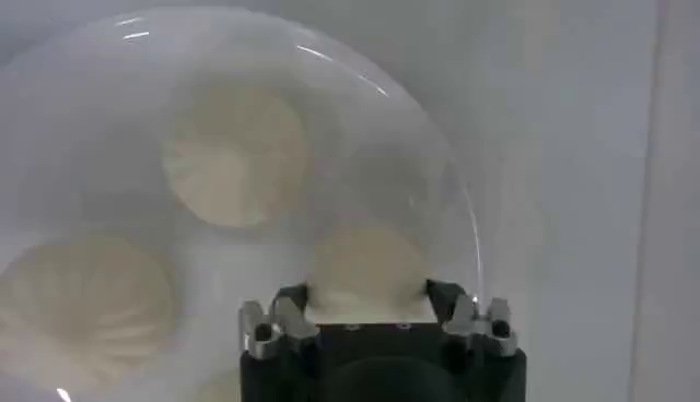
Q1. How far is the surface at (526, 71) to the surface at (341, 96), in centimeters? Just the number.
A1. 15.4

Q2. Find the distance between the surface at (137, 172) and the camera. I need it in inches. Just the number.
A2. 7.9

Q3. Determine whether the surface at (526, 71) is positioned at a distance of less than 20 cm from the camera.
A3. no

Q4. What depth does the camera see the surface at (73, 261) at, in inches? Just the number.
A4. 7.5

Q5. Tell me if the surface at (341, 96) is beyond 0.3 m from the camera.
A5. no

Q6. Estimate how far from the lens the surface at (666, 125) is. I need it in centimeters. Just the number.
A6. 28.9

